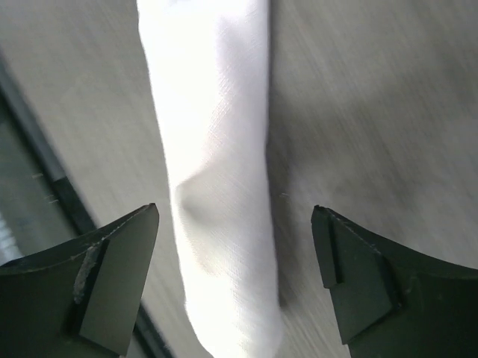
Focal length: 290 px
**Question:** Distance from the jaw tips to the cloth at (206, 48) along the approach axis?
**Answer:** Still 0.051 metres.

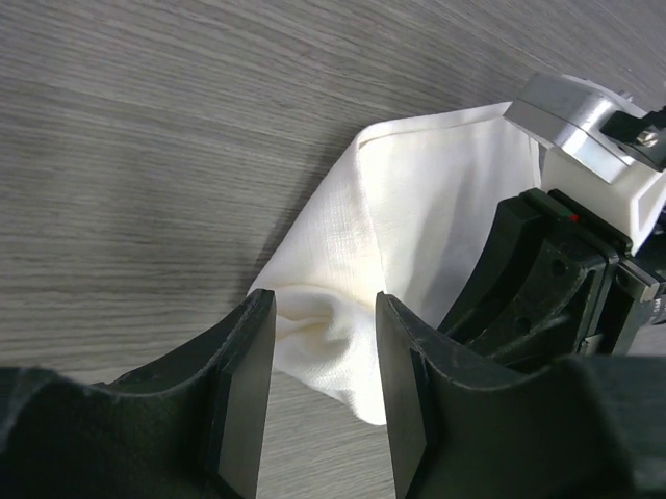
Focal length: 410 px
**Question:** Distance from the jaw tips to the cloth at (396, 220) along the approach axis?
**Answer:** Still 0.079 metres.

